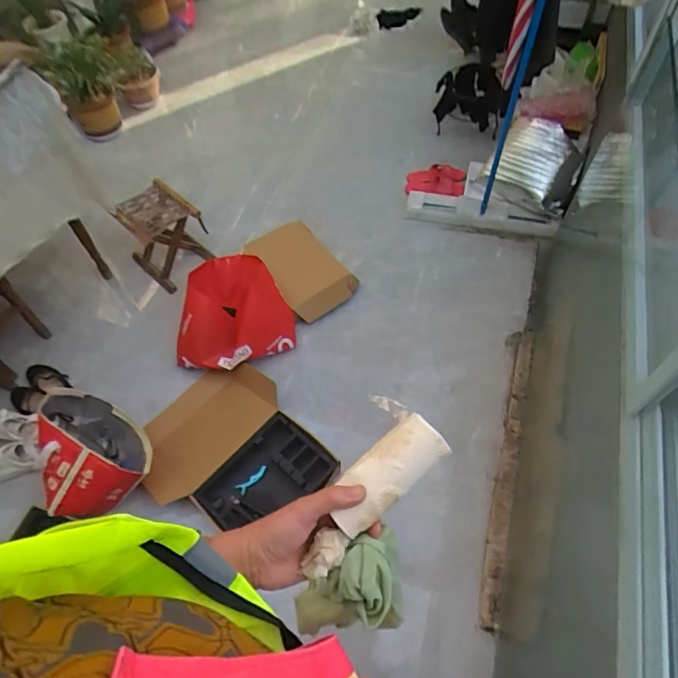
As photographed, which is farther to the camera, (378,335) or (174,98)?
(174,98)

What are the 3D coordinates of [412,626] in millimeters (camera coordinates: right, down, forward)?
(201, 782, 1327)

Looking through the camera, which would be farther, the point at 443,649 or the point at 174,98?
the point at 174,98

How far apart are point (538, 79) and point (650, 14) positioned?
0.782 meters

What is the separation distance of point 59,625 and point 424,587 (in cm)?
129.8

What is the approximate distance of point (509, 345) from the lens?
1.770 m

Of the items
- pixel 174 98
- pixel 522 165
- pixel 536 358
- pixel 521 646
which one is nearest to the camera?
pixel 521 646

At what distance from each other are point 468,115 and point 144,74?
1482 mm

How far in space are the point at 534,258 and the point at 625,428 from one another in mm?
1153

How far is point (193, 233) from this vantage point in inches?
74.53

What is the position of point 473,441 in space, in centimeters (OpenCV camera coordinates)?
(42.9, 32.7, 155.2)

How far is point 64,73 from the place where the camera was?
203.7cm

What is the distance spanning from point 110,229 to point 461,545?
5.279 ft

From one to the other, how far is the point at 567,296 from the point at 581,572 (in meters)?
0.953

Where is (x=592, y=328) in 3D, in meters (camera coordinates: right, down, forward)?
(0.857, -0.035, 1.648)

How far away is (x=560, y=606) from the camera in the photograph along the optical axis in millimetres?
1181

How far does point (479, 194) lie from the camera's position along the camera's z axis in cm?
204.3

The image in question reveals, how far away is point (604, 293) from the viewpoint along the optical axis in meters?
1.668

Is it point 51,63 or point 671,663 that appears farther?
point 51,63

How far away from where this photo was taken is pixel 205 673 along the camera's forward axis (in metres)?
0.256

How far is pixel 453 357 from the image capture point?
5.759 ft

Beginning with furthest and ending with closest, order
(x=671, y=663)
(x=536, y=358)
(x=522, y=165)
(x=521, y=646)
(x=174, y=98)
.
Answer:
(x=174, y=98) → (x=522, y=165) → (x=536, y=358) → (x=521, y=646) → (x=671, y=663)

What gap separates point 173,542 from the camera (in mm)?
364
